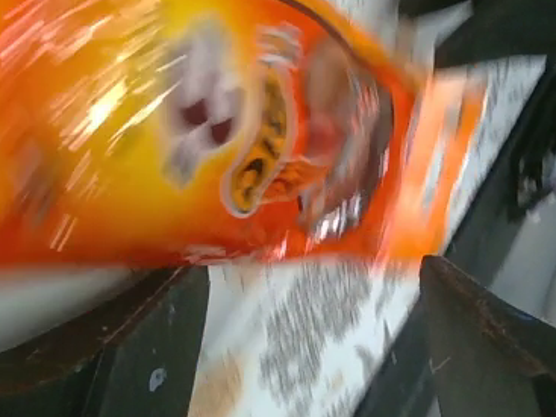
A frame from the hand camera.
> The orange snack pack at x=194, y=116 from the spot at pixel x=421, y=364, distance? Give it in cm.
29.3 cm.
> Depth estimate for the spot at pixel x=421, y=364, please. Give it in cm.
36.8 cm.
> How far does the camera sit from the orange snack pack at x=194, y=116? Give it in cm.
12.1 cm.
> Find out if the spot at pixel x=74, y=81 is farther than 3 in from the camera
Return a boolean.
True
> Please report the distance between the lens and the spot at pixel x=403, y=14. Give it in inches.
7.9 in.
